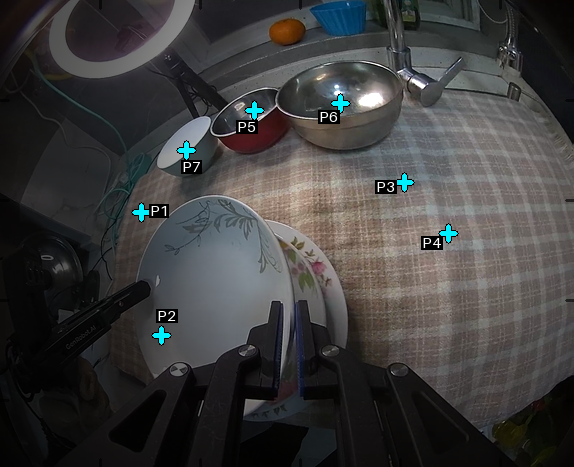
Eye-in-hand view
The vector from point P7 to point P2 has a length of 23.9 centimeters.
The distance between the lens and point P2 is 17.5 centimeters.
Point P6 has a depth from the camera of 23.2 centimeters.
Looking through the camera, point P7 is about 26.5 centimeters away.
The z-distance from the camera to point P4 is 17.4 centimeters.
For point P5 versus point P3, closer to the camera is point P3.
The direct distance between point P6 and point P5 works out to 13.4 centimeters.
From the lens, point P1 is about 36.9 centimeters away.
